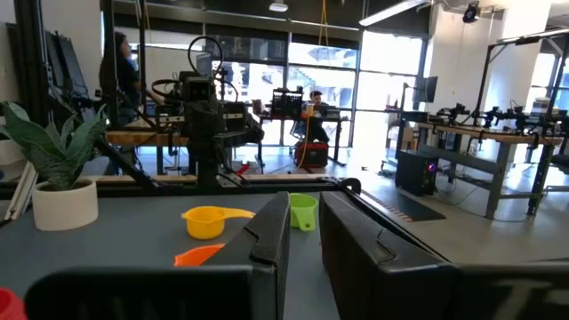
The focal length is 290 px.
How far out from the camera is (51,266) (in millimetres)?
394

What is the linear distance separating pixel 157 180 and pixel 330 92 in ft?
13.648

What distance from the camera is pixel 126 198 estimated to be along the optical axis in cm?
63.9

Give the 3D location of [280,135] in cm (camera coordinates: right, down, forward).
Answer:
(-6.1, -35.1, 403.9)

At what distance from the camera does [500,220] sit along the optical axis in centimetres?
269.5

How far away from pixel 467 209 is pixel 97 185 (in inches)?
126.58

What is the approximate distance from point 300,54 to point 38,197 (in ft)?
14.400

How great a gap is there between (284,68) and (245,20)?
0.890 meters

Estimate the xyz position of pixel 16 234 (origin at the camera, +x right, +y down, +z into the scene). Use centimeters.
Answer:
(-43.8, 12.0, 46.8)

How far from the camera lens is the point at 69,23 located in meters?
2.309

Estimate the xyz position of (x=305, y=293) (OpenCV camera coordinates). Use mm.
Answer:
(27, 173, 375)

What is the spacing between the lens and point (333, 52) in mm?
4569

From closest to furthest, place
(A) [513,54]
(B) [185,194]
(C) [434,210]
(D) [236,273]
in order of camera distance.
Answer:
1. (D) [236,273]
2. (B) [185,194]
3. (C) [434,210]
4. (A) [513,54]

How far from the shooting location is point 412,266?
0.056m

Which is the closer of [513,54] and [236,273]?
[236,273]

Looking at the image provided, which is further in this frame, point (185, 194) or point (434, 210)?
point (434, 210)

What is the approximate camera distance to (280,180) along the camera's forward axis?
0.821m

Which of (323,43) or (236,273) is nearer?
(236,273)

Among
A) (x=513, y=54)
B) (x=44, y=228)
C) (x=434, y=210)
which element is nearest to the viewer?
(x=44, y=228)

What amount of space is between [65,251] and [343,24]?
486.8 centimetres

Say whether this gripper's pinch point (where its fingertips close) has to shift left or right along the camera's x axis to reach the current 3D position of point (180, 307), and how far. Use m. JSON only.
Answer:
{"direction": "left", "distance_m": 0.024}

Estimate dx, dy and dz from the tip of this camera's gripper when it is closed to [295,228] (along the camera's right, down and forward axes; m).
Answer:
(0.010, 0.109, 0.441)

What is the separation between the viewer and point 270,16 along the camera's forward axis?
432.5cm

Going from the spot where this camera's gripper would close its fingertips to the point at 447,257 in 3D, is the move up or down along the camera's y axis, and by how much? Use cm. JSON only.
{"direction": "down", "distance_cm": 13.4}

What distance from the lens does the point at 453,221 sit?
2.603m

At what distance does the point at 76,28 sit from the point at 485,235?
377.3cm

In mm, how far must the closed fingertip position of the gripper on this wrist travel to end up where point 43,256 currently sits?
487
